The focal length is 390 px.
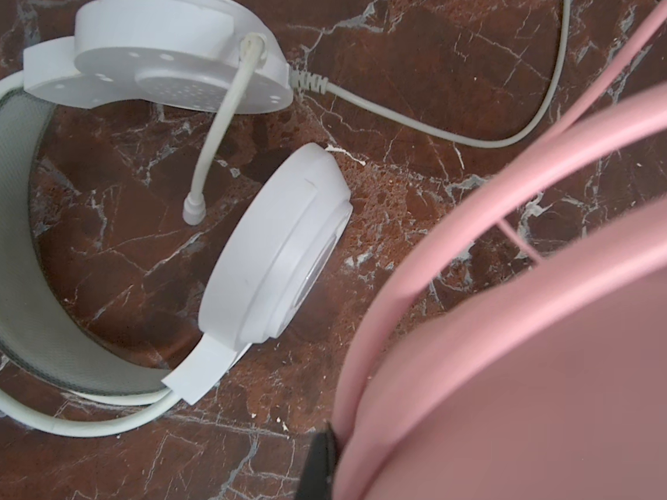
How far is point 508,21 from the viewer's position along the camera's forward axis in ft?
0.81

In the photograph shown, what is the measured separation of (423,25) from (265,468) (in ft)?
0.91

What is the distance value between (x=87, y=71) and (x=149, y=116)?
6.4 cm

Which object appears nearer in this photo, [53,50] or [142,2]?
[142,2]

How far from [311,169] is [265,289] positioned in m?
0.05

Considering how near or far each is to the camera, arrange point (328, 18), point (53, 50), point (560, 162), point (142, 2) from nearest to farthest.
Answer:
point (560, 162), point (142, 2), point (53, 50), point (328, 18)

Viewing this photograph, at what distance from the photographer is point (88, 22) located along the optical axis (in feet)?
0.51

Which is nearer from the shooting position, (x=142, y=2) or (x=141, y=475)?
(x=142, y=2)

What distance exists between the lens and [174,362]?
0.814ft

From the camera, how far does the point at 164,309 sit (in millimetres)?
248

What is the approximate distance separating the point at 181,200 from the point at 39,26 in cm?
13.7

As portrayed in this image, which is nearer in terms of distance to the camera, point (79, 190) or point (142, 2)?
point (142, 2)

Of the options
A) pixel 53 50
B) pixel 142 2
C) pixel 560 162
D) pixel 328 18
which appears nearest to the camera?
pixel 560 162

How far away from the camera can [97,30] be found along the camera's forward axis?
0.15 m

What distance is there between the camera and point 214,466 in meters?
0.25

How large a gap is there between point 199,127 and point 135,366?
0.14m

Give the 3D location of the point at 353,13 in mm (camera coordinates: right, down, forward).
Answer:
(13, -142, 245)

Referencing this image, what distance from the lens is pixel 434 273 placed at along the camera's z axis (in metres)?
0.07

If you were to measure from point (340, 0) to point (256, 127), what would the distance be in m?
0.09

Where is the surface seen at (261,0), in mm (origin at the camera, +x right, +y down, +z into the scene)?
(-46, -149, 245)

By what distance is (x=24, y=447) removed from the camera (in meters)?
0.25

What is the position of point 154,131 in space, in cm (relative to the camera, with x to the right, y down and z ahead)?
(-11.2, -7.0, 24.6)

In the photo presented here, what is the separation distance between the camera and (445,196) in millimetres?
247
